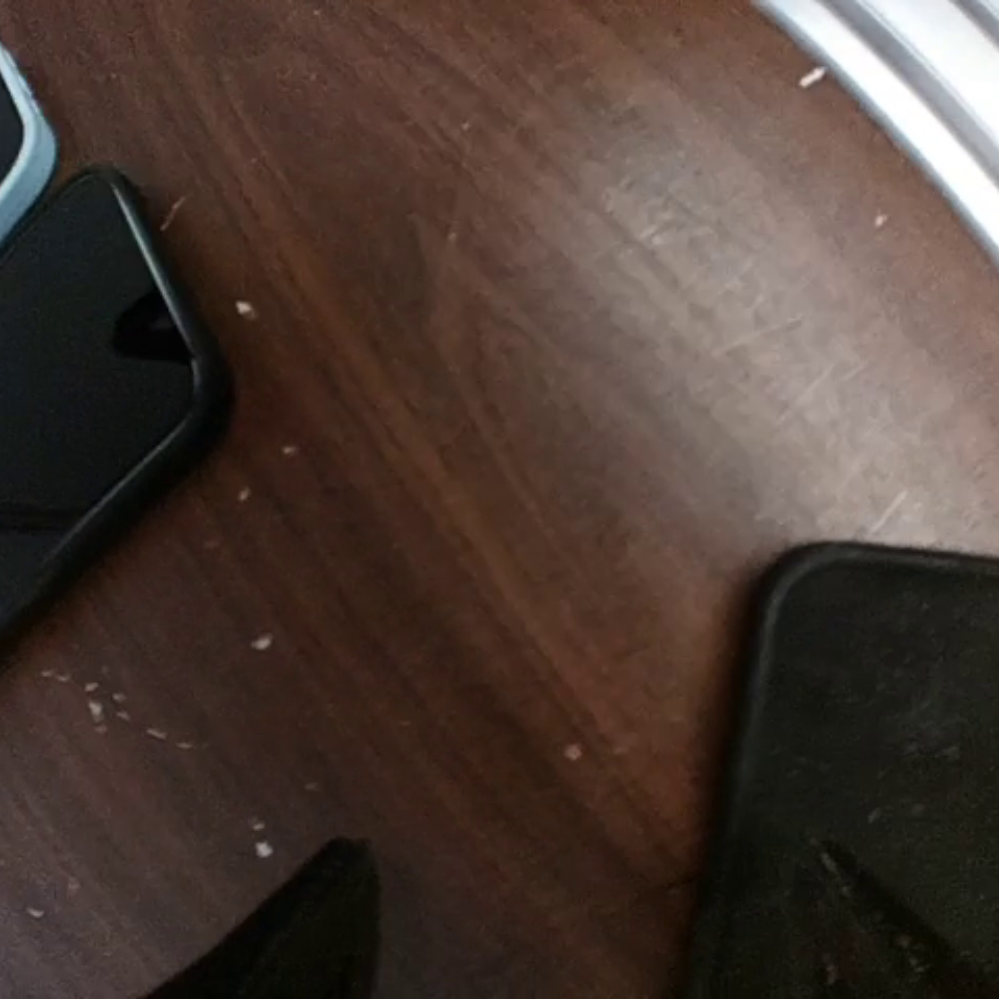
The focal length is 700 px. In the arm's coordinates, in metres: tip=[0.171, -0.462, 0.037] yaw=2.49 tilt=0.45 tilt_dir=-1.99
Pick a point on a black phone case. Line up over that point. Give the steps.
Black phone case: at (918, 758)
Where the gripper would land: (600, 819)
Gap right in the picture ≈ 0.058 m
Gap up in the picture ≈ 0.010 m
Picture right, in the arm's axes = (cos(yaw), sin(yaw)) = (cos(2.49), sin(2.49)) = (-0.795, 0.606)
Picture up, in the arm's axes = (-sin(yaw), cos(yaw)) = (-0.606, -0.795)
Move = gap right × picture right + gap up × picture up = 0.058 × (-0.795, 0.606) + 0.010 × (-0.606, -0.795) = (-0.052, 0.027) m
Target = tip + move = (0.171, -0.462) + (-0.052, 0.027) = (0.119, -0.435) m
Length of the move = √((-0.052)² + 0.027²) = 0.059 m
Lined up already (within 0.02 m)? 0.059 ≥ 0.02, so no
